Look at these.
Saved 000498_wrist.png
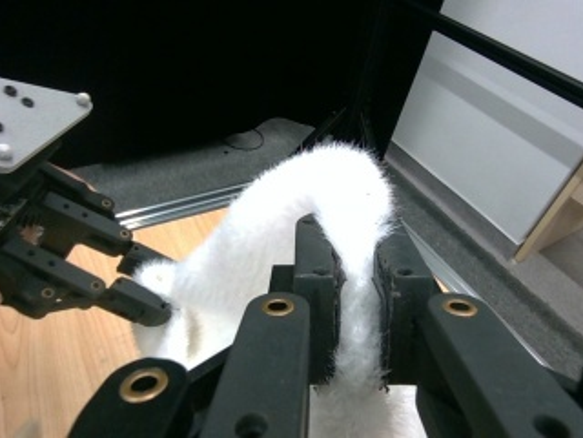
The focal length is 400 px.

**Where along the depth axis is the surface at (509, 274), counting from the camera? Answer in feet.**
~4.5 ft.

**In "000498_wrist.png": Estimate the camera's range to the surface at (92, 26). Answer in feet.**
~3.9 ft.

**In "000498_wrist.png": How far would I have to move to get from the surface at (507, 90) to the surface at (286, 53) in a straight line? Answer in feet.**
~2.7 ft.

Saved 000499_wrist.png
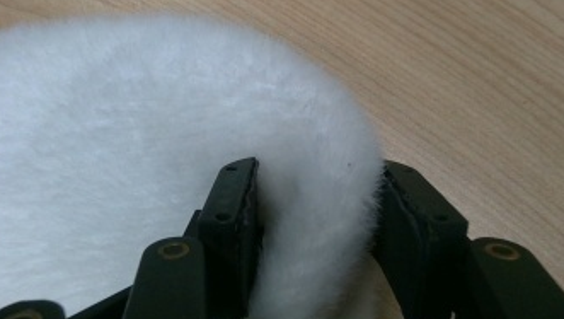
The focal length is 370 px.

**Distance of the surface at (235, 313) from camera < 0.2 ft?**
No.

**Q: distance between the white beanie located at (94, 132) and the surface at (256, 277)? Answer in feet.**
~0.2 ft.

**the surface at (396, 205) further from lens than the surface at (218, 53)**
No.

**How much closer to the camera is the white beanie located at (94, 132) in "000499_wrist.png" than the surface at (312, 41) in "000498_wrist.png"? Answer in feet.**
4.8 ft.

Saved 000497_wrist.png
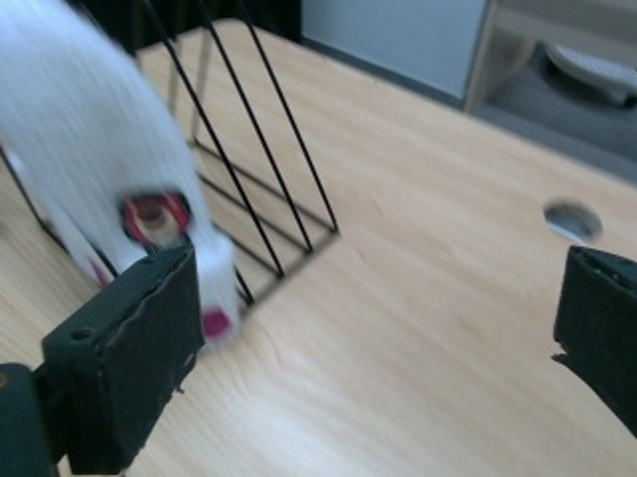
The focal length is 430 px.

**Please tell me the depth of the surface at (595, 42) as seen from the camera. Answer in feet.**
~3.7 ft.

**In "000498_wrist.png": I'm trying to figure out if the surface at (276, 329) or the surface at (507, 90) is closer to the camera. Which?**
The surface at (276, 329).

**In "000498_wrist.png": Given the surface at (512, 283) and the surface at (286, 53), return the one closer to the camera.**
The surface at (512, 283).

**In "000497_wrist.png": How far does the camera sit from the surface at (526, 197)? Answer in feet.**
~1.3 ft.

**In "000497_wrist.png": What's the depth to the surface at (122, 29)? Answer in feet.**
~5.0 ft.

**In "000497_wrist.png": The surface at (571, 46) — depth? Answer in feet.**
~3.9 ft.

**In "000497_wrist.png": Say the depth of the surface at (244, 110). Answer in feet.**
~1.6 ft.

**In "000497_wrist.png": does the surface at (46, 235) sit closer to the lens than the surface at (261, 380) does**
No.

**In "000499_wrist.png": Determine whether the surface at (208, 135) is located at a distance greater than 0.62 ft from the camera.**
No.

